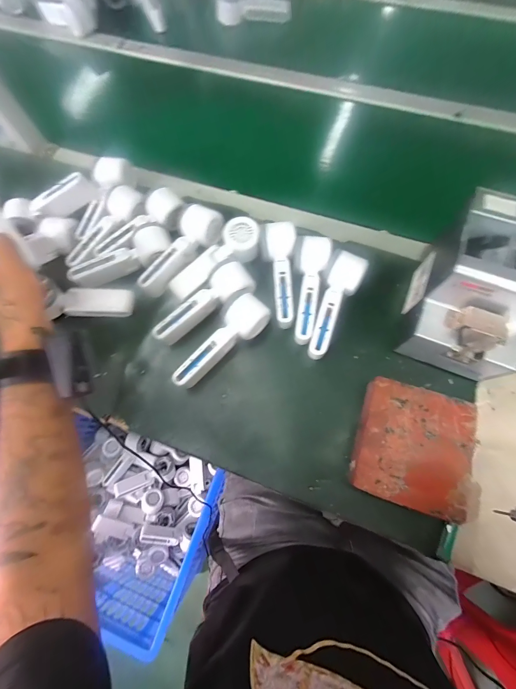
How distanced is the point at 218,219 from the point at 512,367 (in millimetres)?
447

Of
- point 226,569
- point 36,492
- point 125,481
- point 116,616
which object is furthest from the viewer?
point 125,481

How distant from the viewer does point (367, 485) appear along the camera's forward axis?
35.8 centimetres

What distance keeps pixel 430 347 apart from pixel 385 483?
17.7 centimetres

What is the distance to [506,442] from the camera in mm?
402

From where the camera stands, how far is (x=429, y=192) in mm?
1049

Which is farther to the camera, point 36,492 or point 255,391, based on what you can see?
point 255,391

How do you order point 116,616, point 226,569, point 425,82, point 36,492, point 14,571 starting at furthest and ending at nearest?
point 425,82 → point 116,616 → point 226,569 → point 36,492 → point 14,571

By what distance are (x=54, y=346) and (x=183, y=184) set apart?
15.60 inches

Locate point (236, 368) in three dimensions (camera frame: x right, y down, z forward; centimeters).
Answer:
(-3.3, 3.6, 45.3)

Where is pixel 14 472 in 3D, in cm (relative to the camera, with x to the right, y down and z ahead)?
(-23.5, 12.3, 28.8)

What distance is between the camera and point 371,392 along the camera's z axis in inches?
15.67

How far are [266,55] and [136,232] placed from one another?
1.146 m

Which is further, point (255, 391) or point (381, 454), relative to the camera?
point (255, 391)

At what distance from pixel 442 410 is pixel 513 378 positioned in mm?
138

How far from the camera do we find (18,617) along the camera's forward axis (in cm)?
22.4

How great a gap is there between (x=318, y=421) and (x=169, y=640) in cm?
91.6

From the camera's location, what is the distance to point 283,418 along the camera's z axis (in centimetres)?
43.0

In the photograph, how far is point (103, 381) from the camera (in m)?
0.456

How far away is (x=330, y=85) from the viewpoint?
0.719 metres

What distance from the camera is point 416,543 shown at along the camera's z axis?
1.206ft

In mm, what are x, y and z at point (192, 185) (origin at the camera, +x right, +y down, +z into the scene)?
(-123, -297, 559)

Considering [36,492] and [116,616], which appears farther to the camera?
[116,616]
